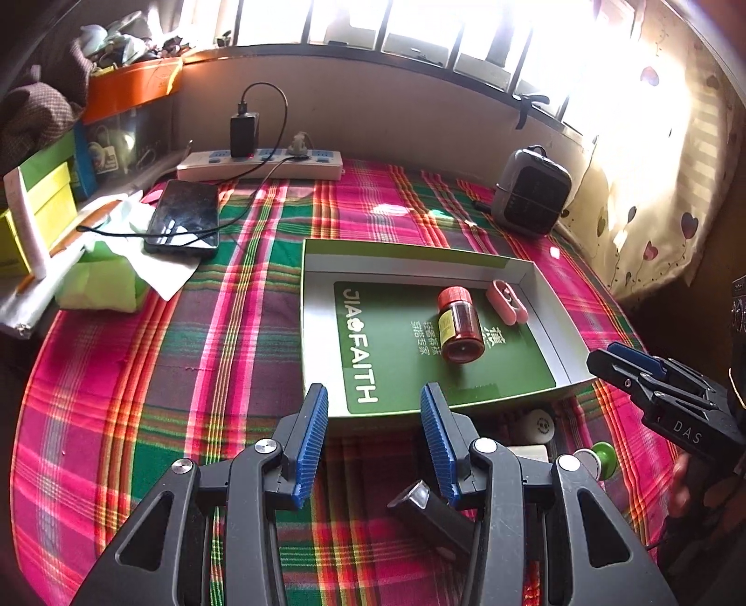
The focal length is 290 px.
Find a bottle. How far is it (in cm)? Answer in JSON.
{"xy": [459, 327], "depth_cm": 19.0}
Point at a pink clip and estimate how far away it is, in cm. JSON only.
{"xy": [506, 301], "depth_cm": 24.7}
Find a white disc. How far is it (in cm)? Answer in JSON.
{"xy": [539, 424], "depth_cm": 16.7}
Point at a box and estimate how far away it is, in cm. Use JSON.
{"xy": [536, 275], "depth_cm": 27.1}
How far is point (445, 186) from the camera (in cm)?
47.1
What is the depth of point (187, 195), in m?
0.263
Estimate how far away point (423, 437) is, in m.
0.165
